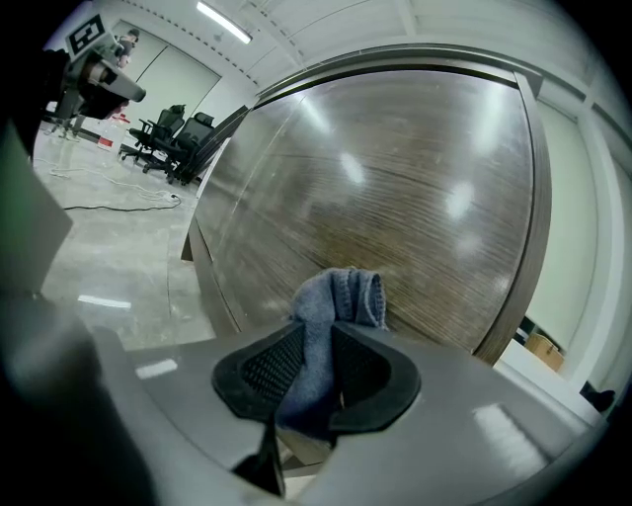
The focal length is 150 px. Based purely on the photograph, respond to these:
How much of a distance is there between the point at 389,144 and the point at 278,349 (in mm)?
184

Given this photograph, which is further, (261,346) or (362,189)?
(362,189)

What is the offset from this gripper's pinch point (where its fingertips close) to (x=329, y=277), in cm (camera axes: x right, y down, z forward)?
(1.5, -3.1, 0.5)

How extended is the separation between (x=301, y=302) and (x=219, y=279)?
212 millimetres

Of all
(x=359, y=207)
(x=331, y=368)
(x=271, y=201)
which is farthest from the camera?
(x=271, y=201)

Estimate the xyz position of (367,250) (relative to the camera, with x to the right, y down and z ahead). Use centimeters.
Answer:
(3.7, 0.2, 10.9)

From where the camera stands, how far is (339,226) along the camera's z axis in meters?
0.13

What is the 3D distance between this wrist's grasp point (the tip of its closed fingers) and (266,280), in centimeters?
8.1

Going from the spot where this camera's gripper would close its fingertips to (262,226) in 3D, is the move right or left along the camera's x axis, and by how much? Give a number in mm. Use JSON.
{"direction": "left", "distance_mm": 70}

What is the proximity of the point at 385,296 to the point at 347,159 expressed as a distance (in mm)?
134

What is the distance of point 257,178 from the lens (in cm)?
23.3

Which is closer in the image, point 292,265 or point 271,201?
point 292,265

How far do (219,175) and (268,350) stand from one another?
1.671 feet

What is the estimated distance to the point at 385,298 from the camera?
94 millimetres

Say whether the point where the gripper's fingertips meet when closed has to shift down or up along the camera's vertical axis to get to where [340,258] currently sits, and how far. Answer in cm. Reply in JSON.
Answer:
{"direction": "up", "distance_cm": 4.5}

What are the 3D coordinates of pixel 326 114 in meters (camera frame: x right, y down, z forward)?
(0.010, -0.200, 0.175)

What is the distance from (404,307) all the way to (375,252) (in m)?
0.04

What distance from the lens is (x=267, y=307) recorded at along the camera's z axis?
0.15 metres

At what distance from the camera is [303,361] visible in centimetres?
9.3

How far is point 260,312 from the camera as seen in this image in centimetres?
15.9

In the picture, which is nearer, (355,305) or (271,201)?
(355,305)

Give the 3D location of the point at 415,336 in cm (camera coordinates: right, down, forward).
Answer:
(6.3, 5.8, 7.8)

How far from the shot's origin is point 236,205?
0.26 meters

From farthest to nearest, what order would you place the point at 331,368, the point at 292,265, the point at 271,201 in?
the point at 271,201, the point at 292,265, the point at 331,368

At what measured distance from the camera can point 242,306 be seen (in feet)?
0.59

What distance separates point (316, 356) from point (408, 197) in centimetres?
13.7

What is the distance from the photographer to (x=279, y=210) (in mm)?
177
